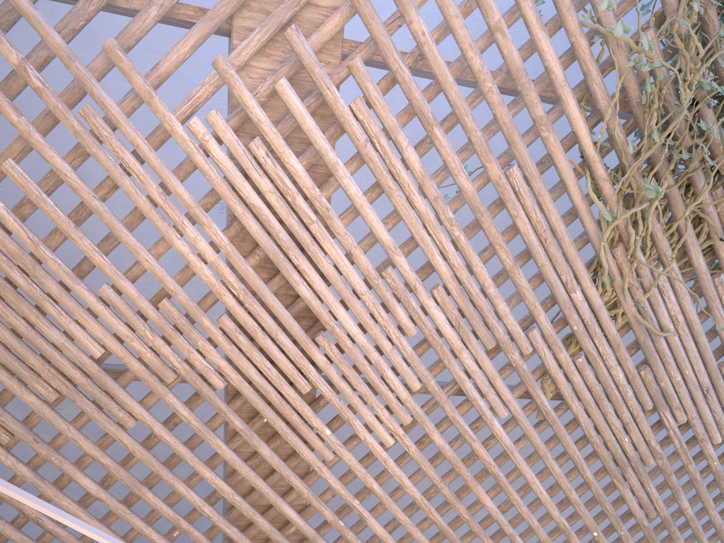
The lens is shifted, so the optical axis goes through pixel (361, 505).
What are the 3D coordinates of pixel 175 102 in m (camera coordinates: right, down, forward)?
(-0.79, -1.72, 2.48)

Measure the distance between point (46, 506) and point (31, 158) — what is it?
2.33 m

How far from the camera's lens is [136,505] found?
3223mm

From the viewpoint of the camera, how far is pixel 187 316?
1460 millimetres

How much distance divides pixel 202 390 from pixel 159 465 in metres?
0.24

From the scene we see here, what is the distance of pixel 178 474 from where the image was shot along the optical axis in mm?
3183

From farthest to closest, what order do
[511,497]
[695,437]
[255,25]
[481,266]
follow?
[695,437]
[511,497]
[481,266]
[255,25]

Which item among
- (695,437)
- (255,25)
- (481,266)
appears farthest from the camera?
(695,437)

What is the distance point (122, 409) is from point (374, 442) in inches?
26.5

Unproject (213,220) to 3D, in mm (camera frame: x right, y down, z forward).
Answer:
(-685, -1319, 2691)

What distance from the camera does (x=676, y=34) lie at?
55.2 inches

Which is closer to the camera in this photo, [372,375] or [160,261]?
[372,375]

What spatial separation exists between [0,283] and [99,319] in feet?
5.38

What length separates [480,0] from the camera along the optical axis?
1.29 metres

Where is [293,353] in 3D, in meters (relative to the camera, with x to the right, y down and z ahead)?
(-0.18, -0.39, 1.50)

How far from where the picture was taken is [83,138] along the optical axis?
3.96ft

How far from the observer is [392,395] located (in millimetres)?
1626

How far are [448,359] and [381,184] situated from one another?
0.47m

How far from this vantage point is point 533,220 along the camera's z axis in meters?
1.52

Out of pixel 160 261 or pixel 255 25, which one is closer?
pixel 255 25

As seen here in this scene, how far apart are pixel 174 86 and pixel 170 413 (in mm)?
1432

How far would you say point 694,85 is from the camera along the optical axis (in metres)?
1.40

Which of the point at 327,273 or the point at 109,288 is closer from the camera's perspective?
the point at 109,288
